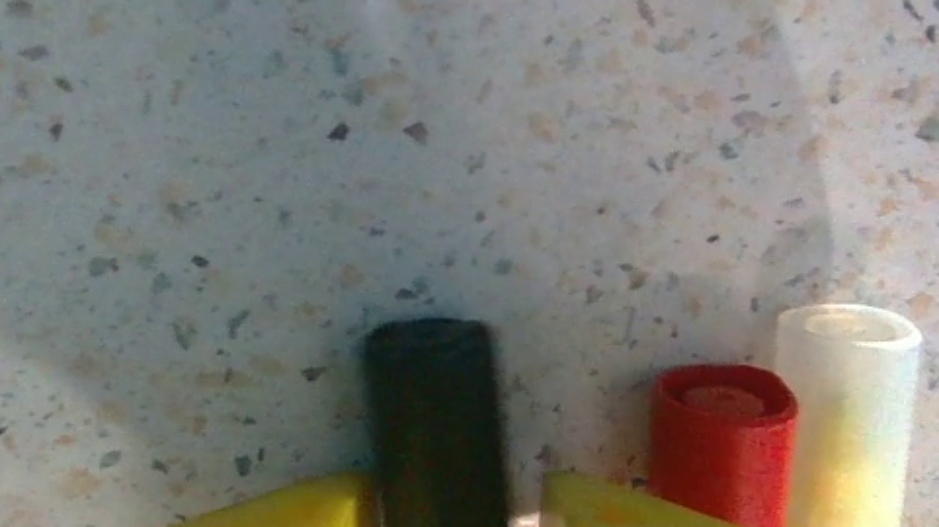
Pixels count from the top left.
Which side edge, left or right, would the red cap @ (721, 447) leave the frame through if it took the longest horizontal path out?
left

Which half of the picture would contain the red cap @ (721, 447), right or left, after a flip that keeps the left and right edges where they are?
right

